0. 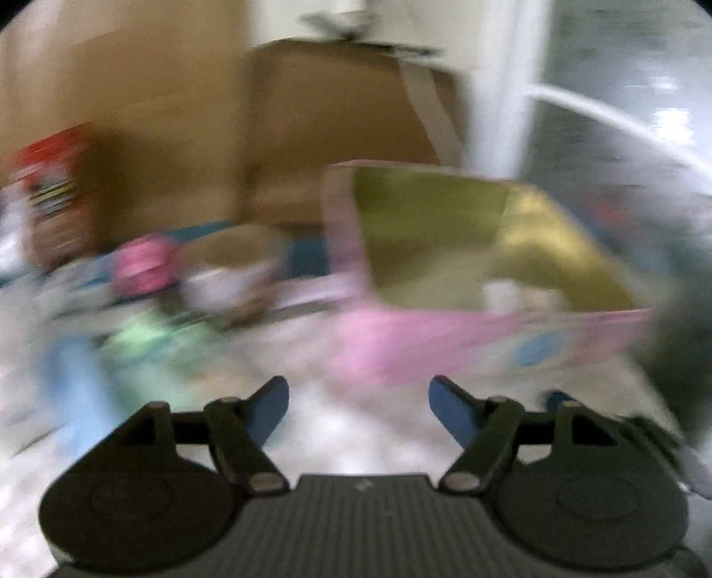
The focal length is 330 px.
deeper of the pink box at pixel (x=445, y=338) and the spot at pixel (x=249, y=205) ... the spot at pixel (x=249, y=205)
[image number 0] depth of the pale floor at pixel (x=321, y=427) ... 20.8 centimeters
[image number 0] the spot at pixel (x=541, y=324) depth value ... 21.3 centimeters
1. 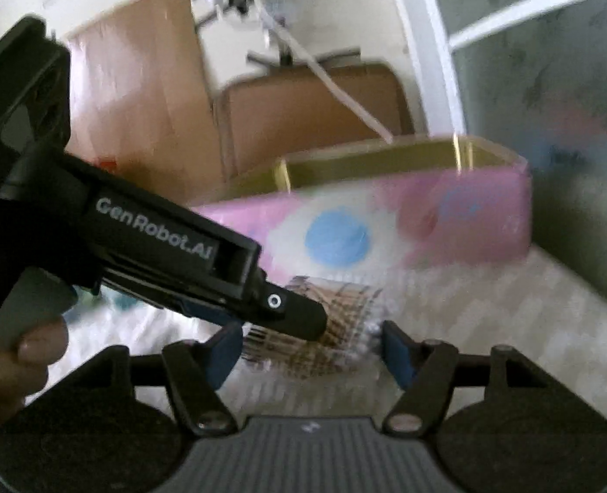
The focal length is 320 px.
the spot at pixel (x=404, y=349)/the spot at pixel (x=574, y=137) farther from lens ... the spot at pixel (x=574, y=137)
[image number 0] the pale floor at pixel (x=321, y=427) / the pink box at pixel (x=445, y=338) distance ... 10.1 centimeters
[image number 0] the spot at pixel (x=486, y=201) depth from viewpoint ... 47.1 centimeters
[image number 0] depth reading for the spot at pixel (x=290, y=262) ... 35.2 centimeters
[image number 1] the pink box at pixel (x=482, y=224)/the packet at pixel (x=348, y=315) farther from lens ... the pink box
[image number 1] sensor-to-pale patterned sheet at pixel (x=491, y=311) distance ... 16.9 centimeters
